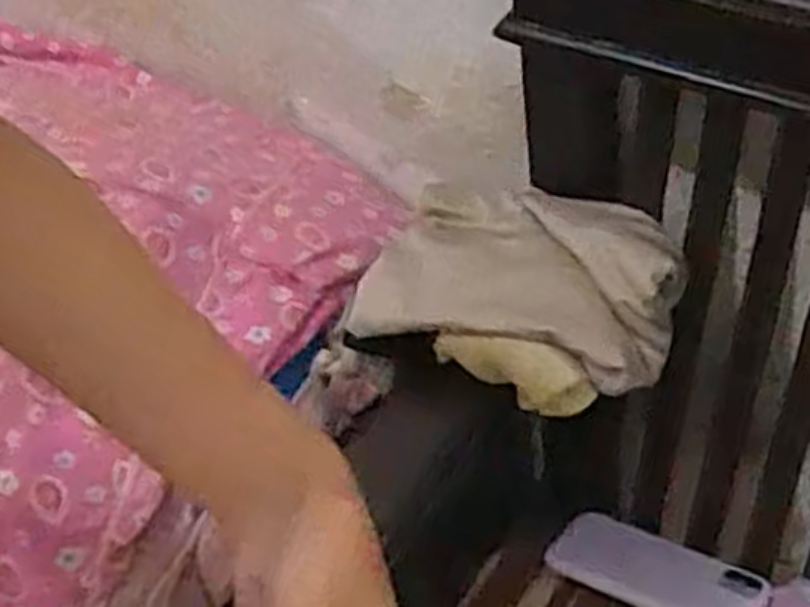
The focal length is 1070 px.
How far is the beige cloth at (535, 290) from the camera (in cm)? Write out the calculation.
Edge pixels: (363, 275), (671, 344)
Physical span ≈ 21.4 cm
Span in the image = √((671 − 363)² + (344 − 275)²) = 316 px
Depth = focal length × physical span ÷ span in the image = 1070 × 21.4 ÷ 316 = 72.5 cm
